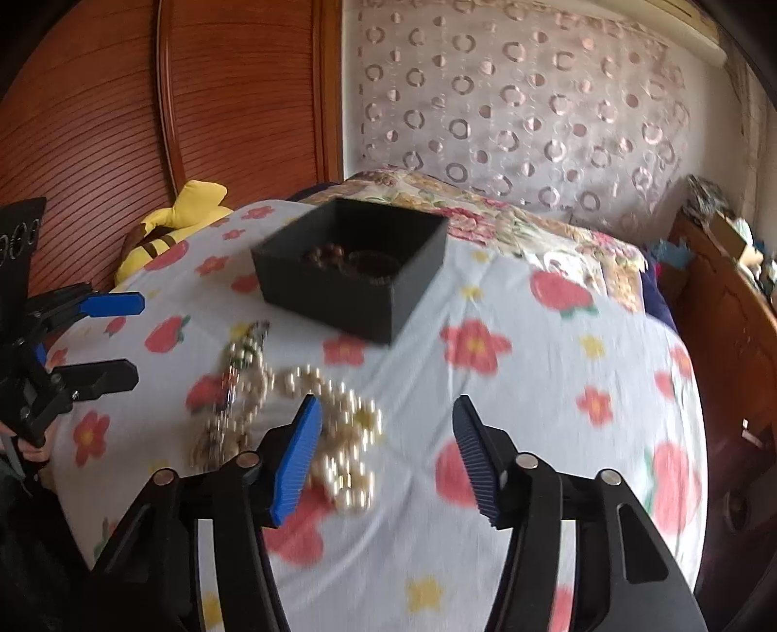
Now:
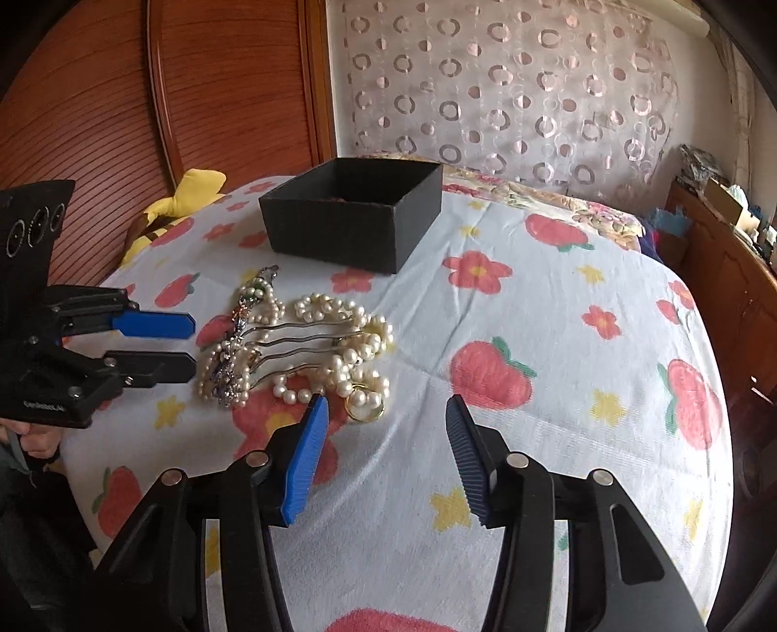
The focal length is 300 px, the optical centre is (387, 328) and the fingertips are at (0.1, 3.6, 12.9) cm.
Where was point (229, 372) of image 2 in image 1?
[219, 453]
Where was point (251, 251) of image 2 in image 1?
[243, 298]
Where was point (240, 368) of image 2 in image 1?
[229, 449]
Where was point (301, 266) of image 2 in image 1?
[293, 324]
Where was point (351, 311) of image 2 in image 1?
[341, 396]
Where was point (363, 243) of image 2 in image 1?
[357, 315]
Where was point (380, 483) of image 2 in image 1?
[362, 570]
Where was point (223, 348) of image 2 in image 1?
[213, 424]
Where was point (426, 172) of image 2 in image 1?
[428, 230]
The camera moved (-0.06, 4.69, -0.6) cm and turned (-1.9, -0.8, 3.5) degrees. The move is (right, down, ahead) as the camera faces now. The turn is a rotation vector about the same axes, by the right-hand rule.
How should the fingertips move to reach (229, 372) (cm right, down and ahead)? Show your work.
Match in image 1: (219, 453)
Lens distortion: too large to triangulate
Estimated depth ≈ 15.1 cm
Right of the camera ≈ -8.9 cm
Down from the camera ≈ 2.5 cm
Offset = (right, down, depth) - fingertips = (-8.9, 2.5, 15.1) - (0.1, 3.6, 12.9) = (-9.0, -1.1, 2.2) cm
Is that point where the fingertips would close? no
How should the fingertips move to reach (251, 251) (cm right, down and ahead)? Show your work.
Match in image 1: (243, 298)
Lens distortion: too large to triangulate
Estimated depth ≈ 27.1 cm
Right of the camera ≈ -13.5 cm
Down from the camera ≈ -7.6 cm
Offset = (right, down, depth) - fingertips = (-13.5, -7.6, 27.1) - (0.1, 3.6, 12.9) = (-13.6, -11.2, 14.2) cm
Is that point where the fingertips would close? no
